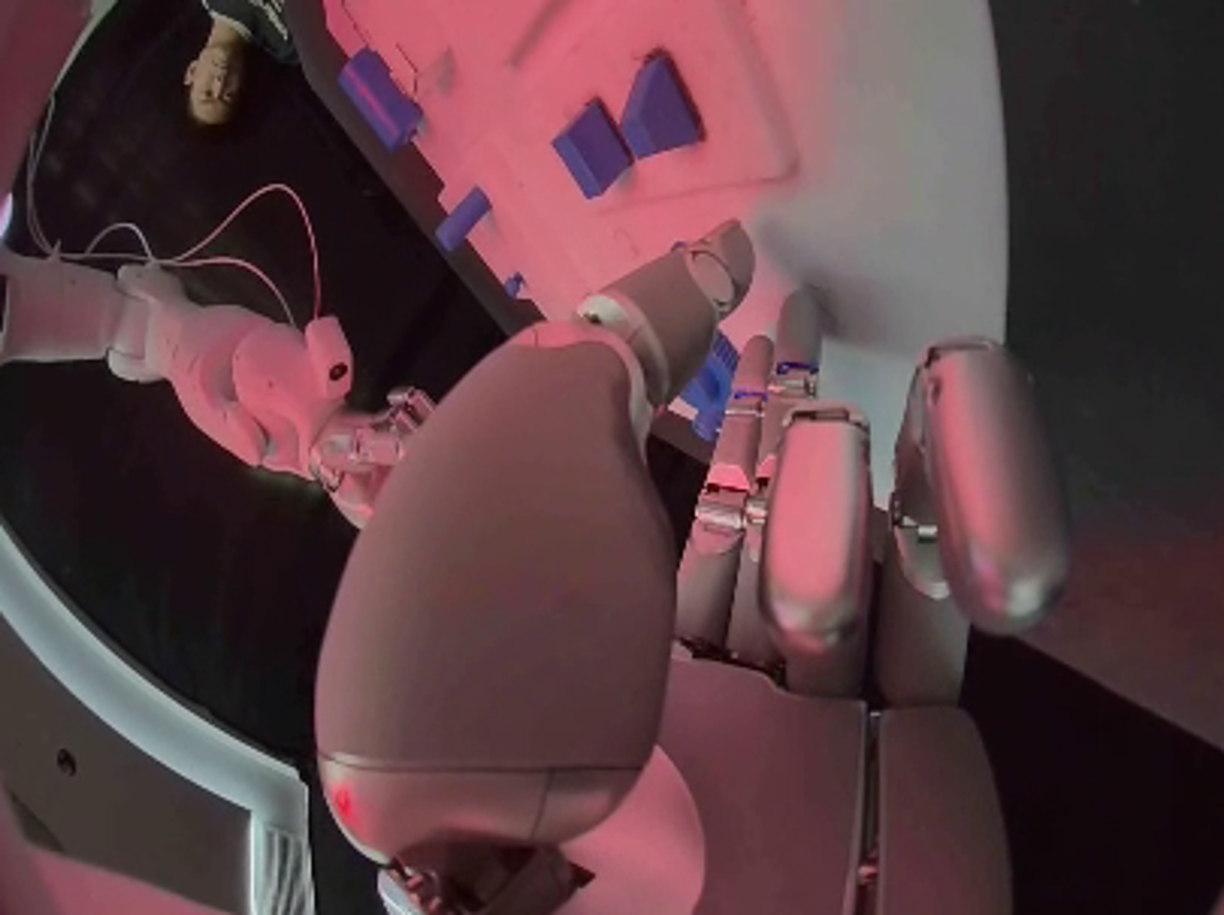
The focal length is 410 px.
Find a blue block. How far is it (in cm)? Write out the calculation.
Pixel: (593, 146)
Endpoints: (575, 119), (614, 184)
Size in the image = sqrt((614 - 575)**2 + (184 - 119)**2) = 76 px
True size ~ 2.2 cm
Depth = focal length * true size / size in the image = 410 * 2.2 / 76 = 11.9 cm
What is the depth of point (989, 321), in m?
0.088
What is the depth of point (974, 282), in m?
0.085
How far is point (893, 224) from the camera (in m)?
0.093
